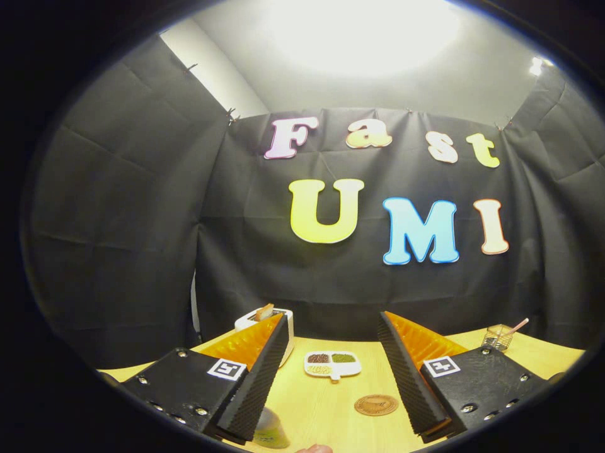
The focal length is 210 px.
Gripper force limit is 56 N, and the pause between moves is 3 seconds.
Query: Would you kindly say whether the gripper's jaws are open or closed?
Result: The gripper's jaws are open.
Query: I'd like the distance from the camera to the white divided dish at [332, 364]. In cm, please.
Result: ~44 cm
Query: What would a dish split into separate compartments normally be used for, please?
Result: It is normally used for keeping different foods or small items apart.
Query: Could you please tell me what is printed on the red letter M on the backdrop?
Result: The letter M is actually blue rather than red, and nothing appears to be printed on it.
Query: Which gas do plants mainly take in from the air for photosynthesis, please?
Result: Carbon dioxide
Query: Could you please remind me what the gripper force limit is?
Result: The gripper force limit is 56 N.
